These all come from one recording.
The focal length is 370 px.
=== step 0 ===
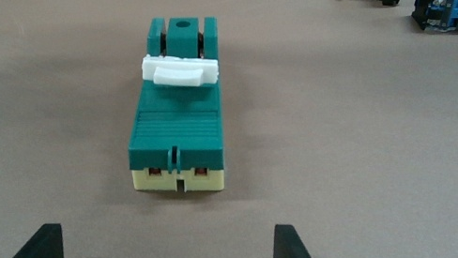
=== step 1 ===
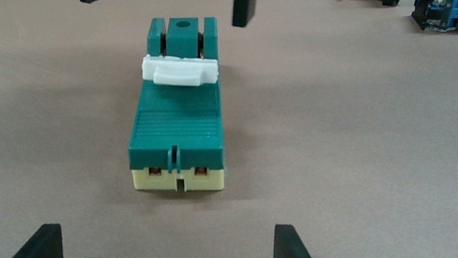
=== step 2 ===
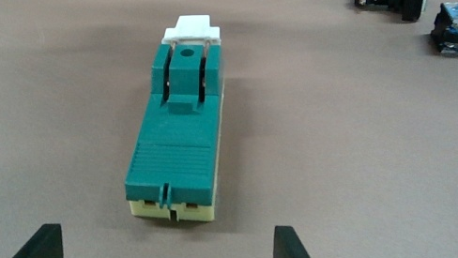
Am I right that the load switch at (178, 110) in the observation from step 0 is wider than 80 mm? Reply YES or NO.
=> NO.
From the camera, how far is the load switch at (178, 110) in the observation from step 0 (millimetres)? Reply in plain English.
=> About 181 mm.
